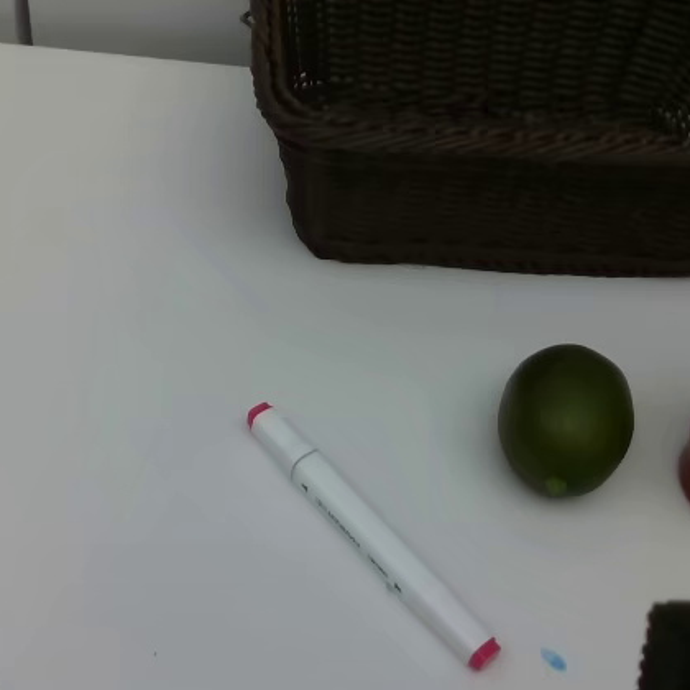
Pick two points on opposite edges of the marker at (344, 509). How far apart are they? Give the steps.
Actual size ≈ 15.9 cm
Opposite edges: (250, 410), (489, 663)
Size in pixels = √((489 − 250)² + (663 − 410)²) = 348 px
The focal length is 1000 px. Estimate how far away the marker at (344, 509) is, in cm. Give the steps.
Depth = focal length × actual size ÷ size in pixels = 1000 × 15.9 ÷ 348 = 45.7 cm
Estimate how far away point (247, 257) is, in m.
0.564
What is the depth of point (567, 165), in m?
0.480
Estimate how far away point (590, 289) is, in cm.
57.7
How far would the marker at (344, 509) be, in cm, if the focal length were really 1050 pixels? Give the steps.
Depth = focal length × actual size ÷ size in pixels = 1050 × 15.9 ÷ 348 = 48.0 cm
